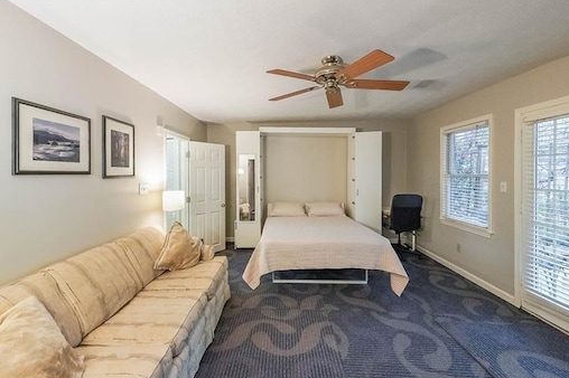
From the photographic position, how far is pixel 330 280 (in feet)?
11.5

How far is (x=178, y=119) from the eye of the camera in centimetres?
386

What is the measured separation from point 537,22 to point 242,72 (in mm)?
2245

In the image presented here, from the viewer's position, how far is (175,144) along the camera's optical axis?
4087mm

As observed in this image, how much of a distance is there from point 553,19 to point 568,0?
0.74 ft

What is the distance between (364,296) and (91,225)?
9.32ft

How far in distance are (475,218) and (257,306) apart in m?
3.00

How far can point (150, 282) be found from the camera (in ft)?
7.59

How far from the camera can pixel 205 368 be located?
1.94 m

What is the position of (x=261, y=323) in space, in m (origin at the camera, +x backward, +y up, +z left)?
(-2.53, -1.25, 0.23)

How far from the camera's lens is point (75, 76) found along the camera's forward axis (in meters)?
1.90

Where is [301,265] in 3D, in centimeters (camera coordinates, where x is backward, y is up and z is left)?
(-304, -85, -18)

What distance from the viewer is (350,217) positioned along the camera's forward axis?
16.7 feet

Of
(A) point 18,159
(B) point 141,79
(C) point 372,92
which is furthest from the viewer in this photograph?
(C) point 372,92

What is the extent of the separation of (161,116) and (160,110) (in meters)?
0.09

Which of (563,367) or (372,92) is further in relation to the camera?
(372,92)

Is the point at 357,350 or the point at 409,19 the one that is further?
the point at 357,350

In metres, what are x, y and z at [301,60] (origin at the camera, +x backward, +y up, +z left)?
(-2.31, 1.14, -0.14)

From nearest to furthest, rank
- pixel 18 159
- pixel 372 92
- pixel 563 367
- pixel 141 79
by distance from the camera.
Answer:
pixel 18 159 → pixel 563 367 → pixel 141 79 → pixel 372 92

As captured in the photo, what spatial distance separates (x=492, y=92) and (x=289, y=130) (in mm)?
2795

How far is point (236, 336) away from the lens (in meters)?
2.33

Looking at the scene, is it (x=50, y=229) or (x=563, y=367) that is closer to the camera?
(x=50, y=229)

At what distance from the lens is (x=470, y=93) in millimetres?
3521
